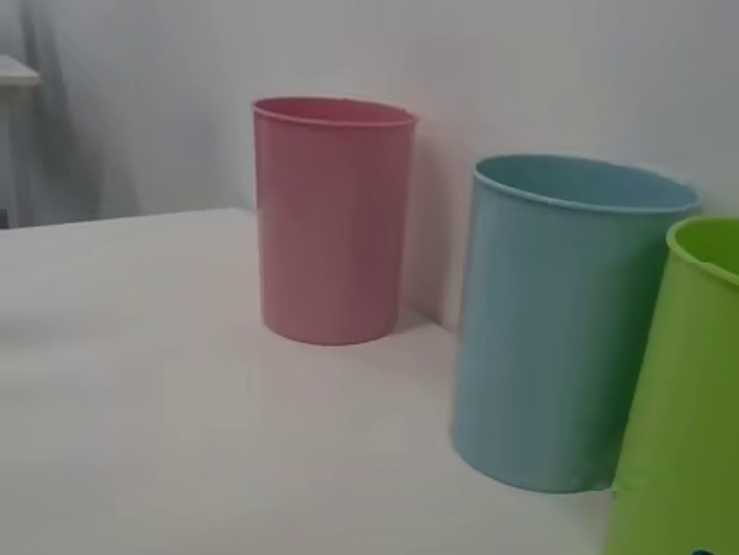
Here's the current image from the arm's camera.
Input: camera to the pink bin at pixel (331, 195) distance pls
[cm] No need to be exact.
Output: I'd say 65 centimeters.
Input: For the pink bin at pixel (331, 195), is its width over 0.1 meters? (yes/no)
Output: Yes
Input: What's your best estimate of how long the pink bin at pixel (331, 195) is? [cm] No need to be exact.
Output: 27 centimeters, roughly.
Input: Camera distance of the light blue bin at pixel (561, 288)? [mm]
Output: About 455 millimeters from the camera.
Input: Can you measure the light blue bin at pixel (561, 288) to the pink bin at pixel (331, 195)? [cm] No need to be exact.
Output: It comes to 28 centimeters.
